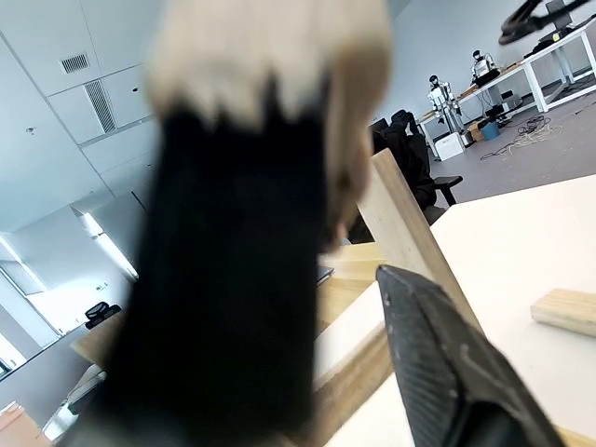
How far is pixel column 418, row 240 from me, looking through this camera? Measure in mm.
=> That's 183 mm.
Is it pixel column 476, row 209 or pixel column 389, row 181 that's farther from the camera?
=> Pixel column 476, row 209 is farther.
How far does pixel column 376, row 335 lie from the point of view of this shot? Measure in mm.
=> It's roughly 168 mm from the lens.
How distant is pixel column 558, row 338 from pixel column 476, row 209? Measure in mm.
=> Around 399 mm, point to point.
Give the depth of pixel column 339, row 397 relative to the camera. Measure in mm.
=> Somewhere near 152 mm.
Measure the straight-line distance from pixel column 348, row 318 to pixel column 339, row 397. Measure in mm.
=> It's about 350 mm.
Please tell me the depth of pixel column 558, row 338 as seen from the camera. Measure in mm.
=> Its depth is about 264 mm.
